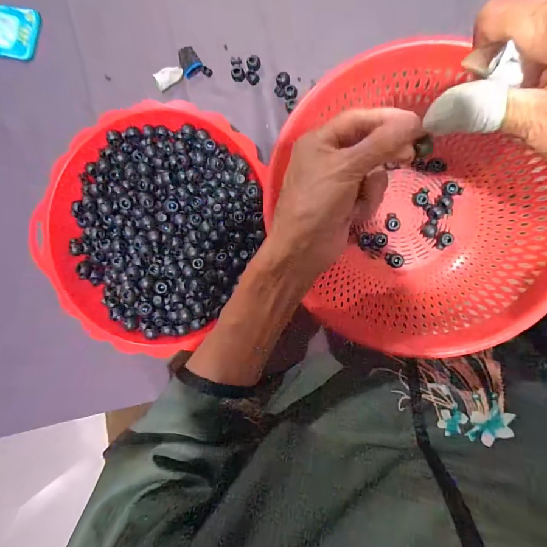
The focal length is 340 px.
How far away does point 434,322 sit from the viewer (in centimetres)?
31.5

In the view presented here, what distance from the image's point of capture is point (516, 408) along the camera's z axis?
0.902ft

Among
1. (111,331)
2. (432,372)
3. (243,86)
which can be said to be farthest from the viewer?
(243,86)

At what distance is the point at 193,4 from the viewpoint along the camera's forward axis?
0.402 m

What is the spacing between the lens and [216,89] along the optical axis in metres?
0.396

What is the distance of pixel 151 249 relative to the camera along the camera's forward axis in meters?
0.366

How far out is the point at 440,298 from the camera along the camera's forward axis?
34.0cm

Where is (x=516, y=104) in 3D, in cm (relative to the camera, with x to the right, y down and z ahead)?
(10.6, -7.4, 14.4)

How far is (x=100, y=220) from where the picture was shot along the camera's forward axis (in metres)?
0.369

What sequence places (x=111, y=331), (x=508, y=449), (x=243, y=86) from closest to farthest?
(x=508, y=449) < (x=111, y=331) < (x=243, y=86)

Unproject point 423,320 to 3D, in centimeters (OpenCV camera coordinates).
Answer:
(14.4, 4.5, 32.2)

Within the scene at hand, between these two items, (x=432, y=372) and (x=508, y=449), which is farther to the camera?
(x=432, y=372)

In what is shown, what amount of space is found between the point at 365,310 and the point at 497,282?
0.124 metres

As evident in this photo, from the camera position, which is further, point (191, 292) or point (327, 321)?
point (191, 292)

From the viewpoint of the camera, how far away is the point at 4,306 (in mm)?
626

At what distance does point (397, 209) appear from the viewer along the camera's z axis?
369mm

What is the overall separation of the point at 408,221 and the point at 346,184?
0.193 meters

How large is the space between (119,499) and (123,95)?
417 mm

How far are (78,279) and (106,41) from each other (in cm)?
29.2

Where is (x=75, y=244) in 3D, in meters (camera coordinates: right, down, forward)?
(-0.214, -0.032, 0.368)

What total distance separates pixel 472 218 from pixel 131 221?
366 millimetres

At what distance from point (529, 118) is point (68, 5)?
0.524m
